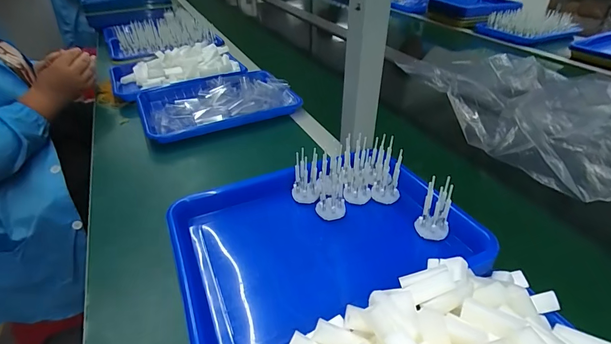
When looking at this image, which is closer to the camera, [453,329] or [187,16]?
[453,329]

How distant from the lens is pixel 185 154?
0.676 meters

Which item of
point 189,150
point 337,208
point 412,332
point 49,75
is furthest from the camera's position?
point 49,75

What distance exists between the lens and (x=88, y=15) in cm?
146.1

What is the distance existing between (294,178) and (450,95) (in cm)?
50.8

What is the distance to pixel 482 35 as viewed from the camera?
1440mm

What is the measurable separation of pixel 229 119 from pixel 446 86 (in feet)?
1.734

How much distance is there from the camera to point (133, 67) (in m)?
0.936

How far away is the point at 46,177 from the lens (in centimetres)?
78.8

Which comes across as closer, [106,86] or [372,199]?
[372,199]

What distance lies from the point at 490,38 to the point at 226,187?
1421 mm

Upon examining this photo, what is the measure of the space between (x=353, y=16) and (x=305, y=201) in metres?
0.264

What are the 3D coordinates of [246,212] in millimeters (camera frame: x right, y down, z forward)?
(-82, 56, 478)

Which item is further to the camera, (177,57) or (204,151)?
(177,57)

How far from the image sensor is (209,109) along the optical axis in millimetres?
724

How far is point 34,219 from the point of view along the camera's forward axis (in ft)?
2.571

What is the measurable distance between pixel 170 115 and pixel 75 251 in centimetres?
43.2

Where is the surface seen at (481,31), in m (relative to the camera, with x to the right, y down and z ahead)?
(0.726, -0.579, 1.416)

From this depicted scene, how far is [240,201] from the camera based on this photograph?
47.6 cm

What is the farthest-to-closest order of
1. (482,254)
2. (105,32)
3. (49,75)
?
(105,32), (49,75), (482,254)

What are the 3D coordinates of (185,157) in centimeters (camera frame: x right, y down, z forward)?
(-23.4, -2.8, 67.0)

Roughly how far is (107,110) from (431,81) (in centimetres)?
81.9

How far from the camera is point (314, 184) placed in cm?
47.8
